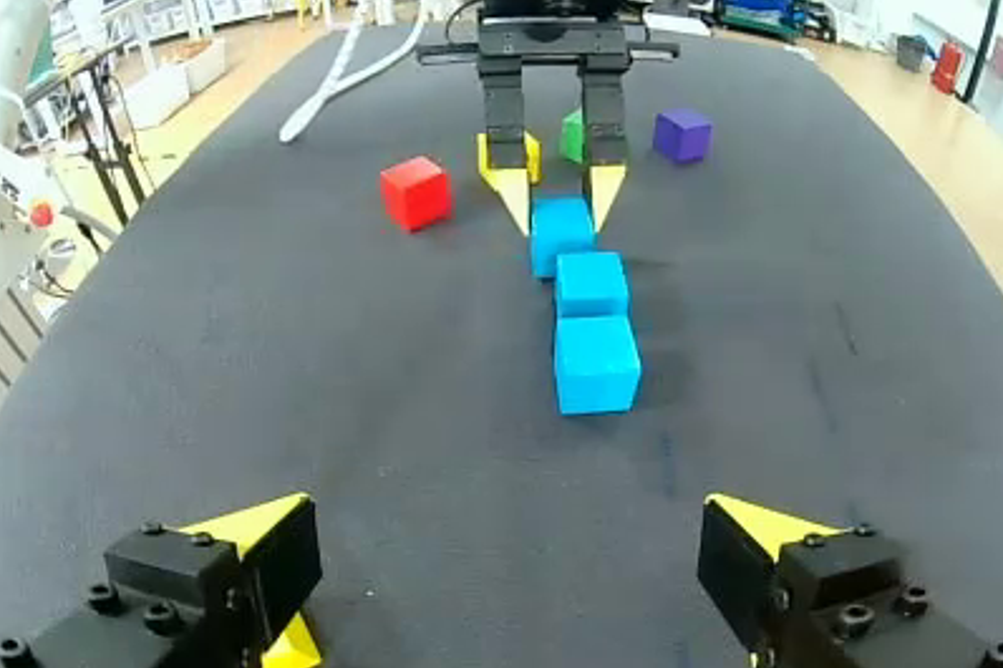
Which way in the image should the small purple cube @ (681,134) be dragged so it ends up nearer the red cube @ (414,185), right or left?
left
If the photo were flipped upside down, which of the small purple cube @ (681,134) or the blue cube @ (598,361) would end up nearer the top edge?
the blue cube
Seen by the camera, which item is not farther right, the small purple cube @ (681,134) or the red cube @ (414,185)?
the red cube
